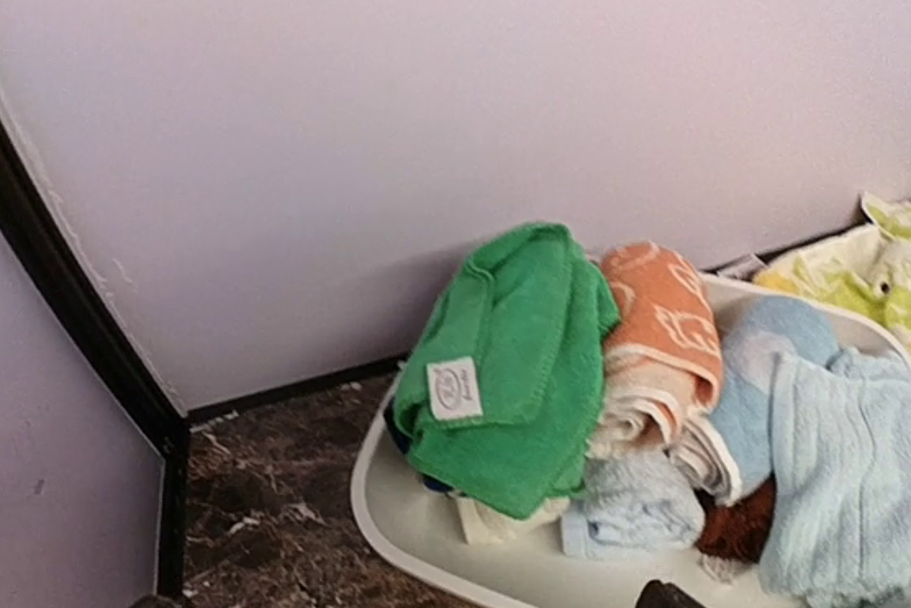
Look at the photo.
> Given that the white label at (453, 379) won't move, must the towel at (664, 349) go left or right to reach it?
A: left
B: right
A
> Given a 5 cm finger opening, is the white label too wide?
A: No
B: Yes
A
